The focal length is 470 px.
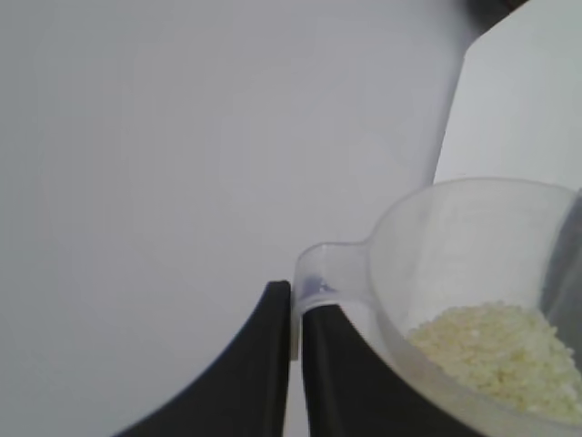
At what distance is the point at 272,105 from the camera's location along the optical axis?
0.627 metres

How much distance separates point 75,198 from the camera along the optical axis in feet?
1.614

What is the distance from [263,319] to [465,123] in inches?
25.26

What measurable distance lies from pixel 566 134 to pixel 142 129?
44.4 cm

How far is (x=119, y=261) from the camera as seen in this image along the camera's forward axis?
1.608 feet

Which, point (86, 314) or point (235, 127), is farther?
point (235, 127)

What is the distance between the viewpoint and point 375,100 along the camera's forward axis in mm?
709

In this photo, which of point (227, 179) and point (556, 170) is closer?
point (556, 170)

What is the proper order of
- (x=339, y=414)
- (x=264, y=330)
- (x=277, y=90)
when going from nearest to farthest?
(x=339, y=414)
(x=264, y=330)
(x=277, y=90)

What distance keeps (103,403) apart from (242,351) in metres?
0.427

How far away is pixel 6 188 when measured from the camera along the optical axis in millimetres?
471

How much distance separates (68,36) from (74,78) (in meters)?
0.053

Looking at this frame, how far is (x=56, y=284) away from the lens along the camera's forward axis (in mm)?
463

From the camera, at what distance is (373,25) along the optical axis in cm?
75.8

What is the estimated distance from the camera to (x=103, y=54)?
0.548 meters

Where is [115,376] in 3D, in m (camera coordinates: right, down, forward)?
(-0.175, 0.163, 0.454)

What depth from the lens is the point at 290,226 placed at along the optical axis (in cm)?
58.1

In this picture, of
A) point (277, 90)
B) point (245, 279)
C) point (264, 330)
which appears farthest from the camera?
point (277, 90)

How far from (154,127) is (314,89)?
0.771 feet

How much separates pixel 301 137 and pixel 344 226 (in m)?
0.131

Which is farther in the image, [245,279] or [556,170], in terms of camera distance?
[245,279]

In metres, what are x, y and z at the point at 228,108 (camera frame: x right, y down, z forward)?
(-0.087, -0.123, 0.596)

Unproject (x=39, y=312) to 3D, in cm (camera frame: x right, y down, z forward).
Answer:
(-24.5, 10.1, 45.1)
